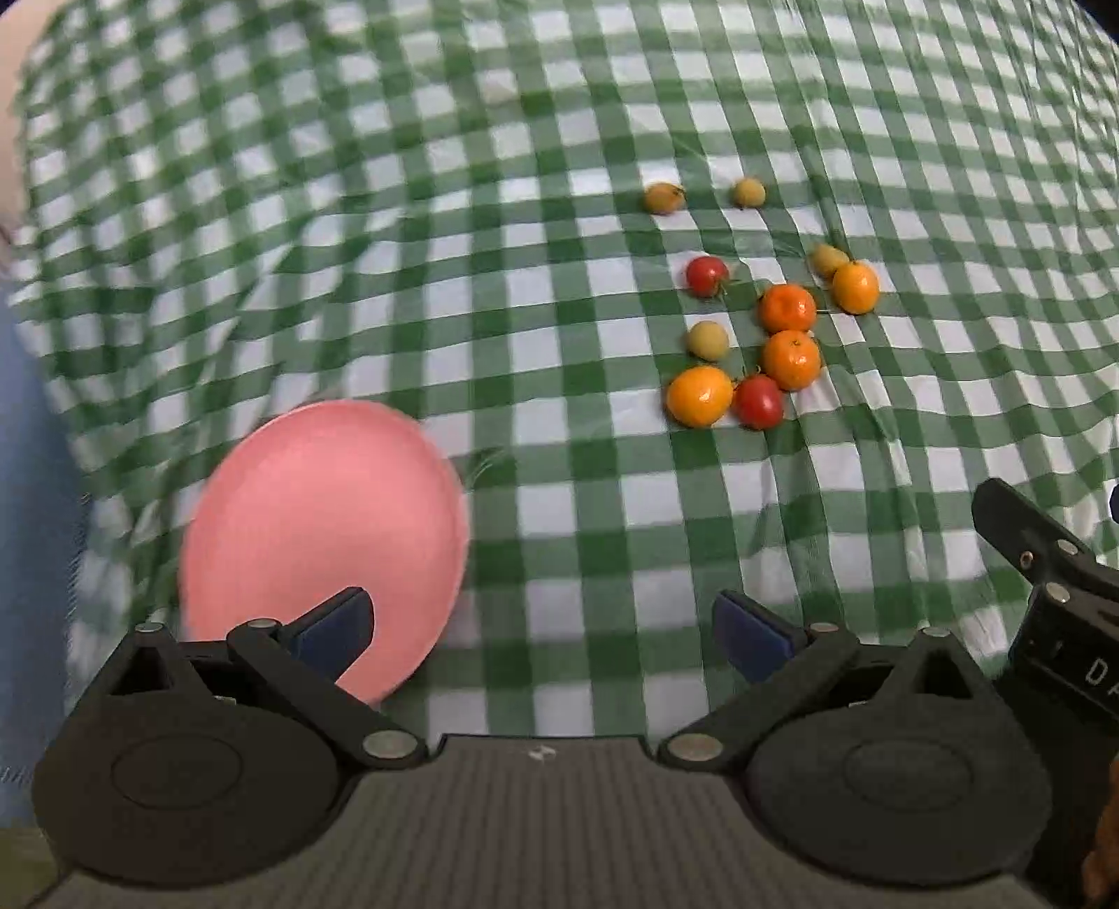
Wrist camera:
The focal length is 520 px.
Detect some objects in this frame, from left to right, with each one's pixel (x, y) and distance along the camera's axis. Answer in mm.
pink plate: [324, 498]; 311 mm
green checkered tablecloth: [479, 221]; 396 mm
small green-yellow fruit: [661, 198]; 366 mm
orange cherry tomato: [699, 396]; 295 mm
red cherry tomato: [706, 276]; 333 mm
small green-yellow fruit: [708, 340]; 317 mm
small green-yellow fruit: [747, 192]; 364 mm
red cherry tomato: [757, 401]; 291 mm
orange cherry tomato: [785, 306]; 310 mm
orange cherry tomato: [792, 358]; 293 mm
small green-yellow fruit: [825, 259]; 341 mm
orange cherry tomato: [855, 289]; 315 mm

